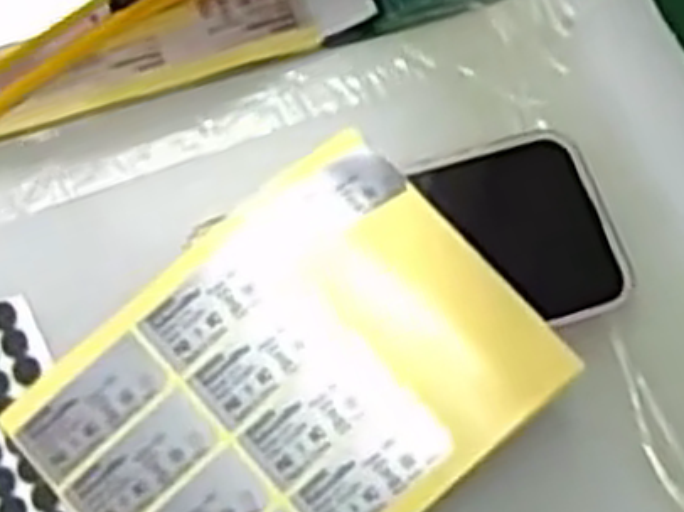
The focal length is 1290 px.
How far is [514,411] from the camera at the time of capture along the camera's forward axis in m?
0.426

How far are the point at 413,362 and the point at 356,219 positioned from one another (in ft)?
0.183

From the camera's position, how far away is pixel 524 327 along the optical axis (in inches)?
17.23

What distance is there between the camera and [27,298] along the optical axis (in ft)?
1.486

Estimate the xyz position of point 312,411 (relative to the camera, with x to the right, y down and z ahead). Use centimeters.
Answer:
(-1.0, 5.2, 42.7)

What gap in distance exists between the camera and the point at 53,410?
0.432m

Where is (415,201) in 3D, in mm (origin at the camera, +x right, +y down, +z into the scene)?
(26, -19, 456)

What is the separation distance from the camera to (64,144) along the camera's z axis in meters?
0.485

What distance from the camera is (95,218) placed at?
1.541ft

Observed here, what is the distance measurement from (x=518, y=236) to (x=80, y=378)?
0.164m

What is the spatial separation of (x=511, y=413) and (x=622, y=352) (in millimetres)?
61

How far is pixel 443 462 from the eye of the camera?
41.9cm

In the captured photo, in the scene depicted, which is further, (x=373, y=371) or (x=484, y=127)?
(x=484, y=127)

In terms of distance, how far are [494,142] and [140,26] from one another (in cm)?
14.5

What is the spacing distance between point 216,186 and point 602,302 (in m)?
0.145

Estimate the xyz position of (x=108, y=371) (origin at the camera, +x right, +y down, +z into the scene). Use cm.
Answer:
(-8.0, 3.9, 43.6)

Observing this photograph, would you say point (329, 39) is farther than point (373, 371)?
Yes

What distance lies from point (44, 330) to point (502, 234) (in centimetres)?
16.8

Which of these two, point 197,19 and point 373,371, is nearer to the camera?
point 373,371

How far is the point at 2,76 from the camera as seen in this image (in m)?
0.485

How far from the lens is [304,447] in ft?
1.390
